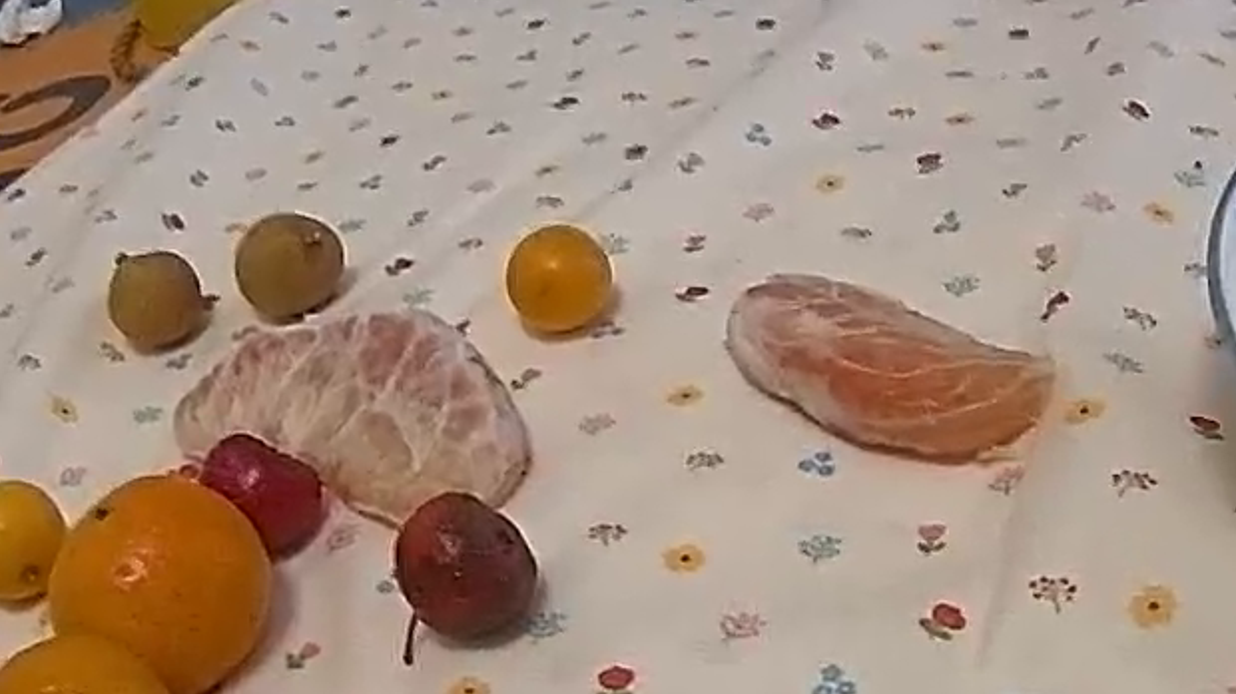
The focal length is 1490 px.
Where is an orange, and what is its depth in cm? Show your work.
Location: (166, 569)
Opposite edges: (74, 525), (261, 632)
Span in the image = √((261 - 74)² + (632 - 525)²) = 215 px
Actual span ≈ 4.0 cm
Distance = focal length · actual span / span in the image = 1490 · 4.0 / 215 = 27.7 cm
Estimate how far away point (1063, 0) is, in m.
0.436
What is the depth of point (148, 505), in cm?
26.2
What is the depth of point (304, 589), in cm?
28.5
